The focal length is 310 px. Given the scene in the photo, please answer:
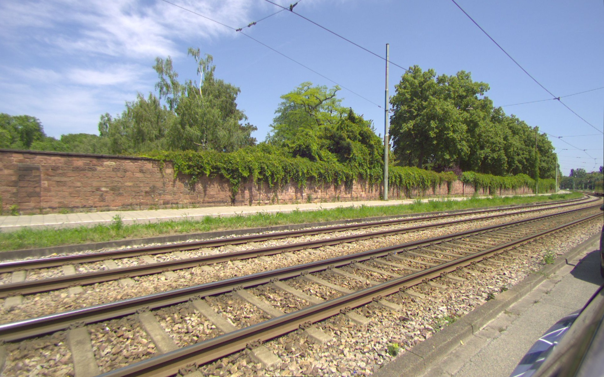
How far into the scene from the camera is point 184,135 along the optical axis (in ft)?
92.8

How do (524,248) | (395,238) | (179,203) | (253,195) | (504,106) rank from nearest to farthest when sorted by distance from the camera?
(524,248), (395,238), (179,203), (253,195), (504,106)

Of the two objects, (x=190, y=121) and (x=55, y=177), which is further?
(x=190, y=121)

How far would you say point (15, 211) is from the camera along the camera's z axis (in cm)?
1018

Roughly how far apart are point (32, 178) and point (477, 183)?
137 ft

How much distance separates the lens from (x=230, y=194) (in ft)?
50.0

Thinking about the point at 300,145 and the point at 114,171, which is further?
the point at 300,145

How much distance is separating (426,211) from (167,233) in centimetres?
1248

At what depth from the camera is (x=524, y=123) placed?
199ft

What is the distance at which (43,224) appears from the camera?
28.6 ft

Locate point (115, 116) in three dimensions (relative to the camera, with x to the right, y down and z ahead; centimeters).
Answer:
(-3063, -1109, 5252)

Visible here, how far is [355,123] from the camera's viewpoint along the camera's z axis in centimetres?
2292

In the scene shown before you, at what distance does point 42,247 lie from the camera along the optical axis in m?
6.14

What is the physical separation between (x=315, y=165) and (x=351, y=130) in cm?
518

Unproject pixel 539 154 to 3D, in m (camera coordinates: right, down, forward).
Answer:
(47.29, -5.77, 61.24)

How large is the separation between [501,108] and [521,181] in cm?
1228

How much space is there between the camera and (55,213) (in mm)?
10866

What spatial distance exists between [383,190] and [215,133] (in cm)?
1621

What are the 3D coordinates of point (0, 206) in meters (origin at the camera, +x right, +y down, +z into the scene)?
(-9.58, 0.68, 10.07)

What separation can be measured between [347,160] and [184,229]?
1474 cm

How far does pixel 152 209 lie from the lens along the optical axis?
1299 cm

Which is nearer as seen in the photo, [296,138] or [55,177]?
[55,177]

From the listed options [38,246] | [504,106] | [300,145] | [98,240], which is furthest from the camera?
[504,106]
